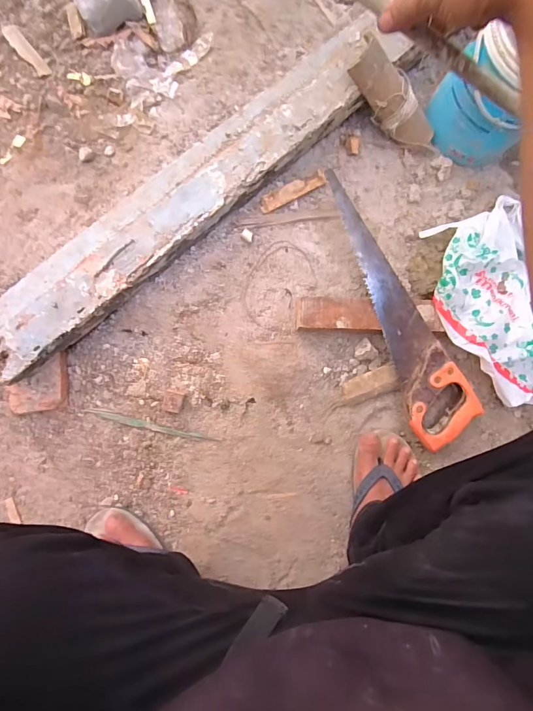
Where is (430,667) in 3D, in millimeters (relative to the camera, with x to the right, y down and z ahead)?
(90, 171, 218)

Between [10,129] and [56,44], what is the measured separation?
0.611 ft

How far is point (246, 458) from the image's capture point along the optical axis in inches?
24.97

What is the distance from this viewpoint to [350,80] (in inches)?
24.79

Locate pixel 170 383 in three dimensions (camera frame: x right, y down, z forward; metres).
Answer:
(-0.154, 0.046, 0.640)

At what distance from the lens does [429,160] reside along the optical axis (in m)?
0.72

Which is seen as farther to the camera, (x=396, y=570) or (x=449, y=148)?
(x=449, y=148)

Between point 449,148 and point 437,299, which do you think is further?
point 449,148

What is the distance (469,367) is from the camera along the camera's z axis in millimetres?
667

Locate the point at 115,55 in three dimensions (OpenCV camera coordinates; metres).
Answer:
(-0.268, -0.531, 0.707)

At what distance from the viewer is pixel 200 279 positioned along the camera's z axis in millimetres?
640

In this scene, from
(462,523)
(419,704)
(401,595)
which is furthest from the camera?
(401,595)

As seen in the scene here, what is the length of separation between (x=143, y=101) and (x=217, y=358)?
0.48 m

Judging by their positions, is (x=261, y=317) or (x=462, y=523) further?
(x=261, y=317)

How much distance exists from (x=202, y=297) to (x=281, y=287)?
130 mm

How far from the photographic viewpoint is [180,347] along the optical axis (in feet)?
2.10

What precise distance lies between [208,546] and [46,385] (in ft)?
1.14

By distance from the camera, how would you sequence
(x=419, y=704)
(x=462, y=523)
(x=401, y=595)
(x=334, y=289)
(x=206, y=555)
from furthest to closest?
(x=334, y=289) → (x=206, y=555) → (x=401, y=595) → (x=462, y=523) → (x=419, y=704)

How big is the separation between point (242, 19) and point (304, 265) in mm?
470

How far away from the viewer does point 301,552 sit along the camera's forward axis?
62.1 centimetres

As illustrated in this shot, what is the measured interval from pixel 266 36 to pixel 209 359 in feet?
1.93

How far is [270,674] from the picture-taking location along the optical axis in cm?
24.3

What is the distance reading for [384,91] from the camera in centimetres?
62.8
